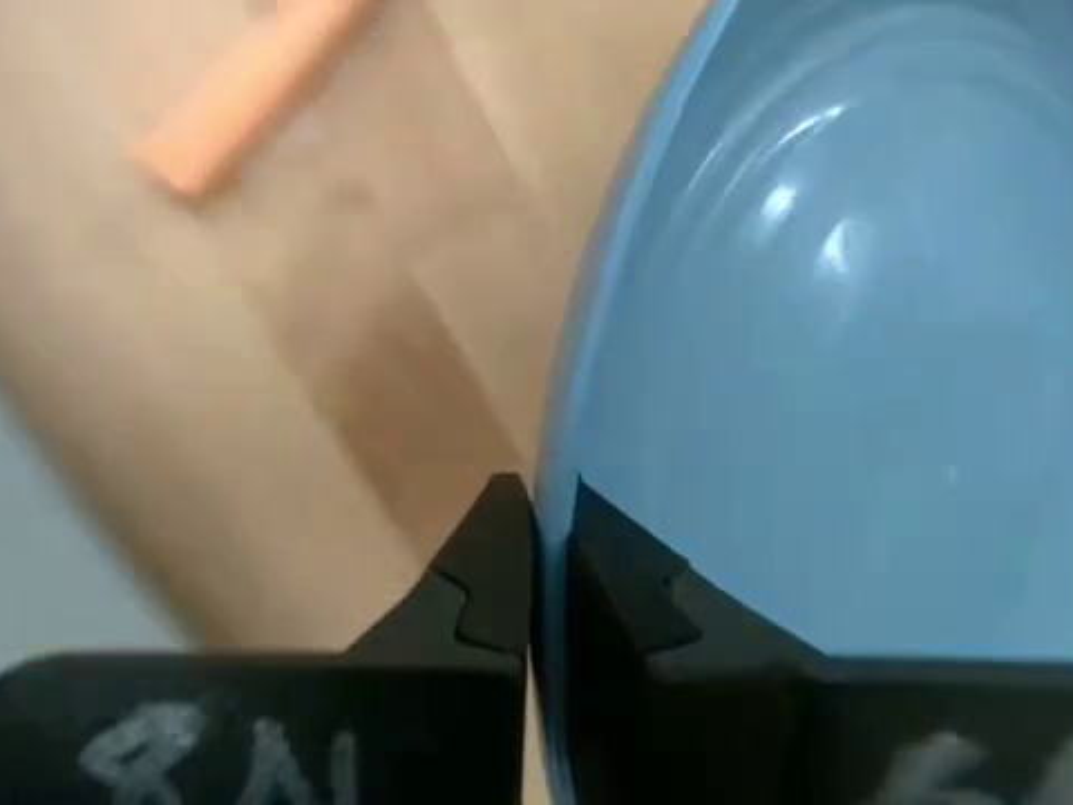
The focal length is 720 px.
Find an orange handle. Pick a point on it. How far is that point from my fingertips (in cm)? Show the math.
Where the fingertips would meet: pixel (523, 522), depth ≈ 10.9 cm
Orange handle: pixel (215, 126), depth ≈ 20.9 cm
Ahead = object depth − fingertip depth = 20.9 − 10.9 = 10.0 cm
Right of the fingertips ≈ -8.0 cm
Down from the fingertips ≈ -9.8 cm
Straight-line distance = √(ahead² + right² + down²) = √(10.0² + (-8.0)² + (-9.8)²) = 16.1 cm
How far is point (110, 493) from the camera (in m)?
0.208
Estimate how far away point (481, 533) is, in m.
0.088
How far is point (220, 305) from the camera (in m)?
0.215
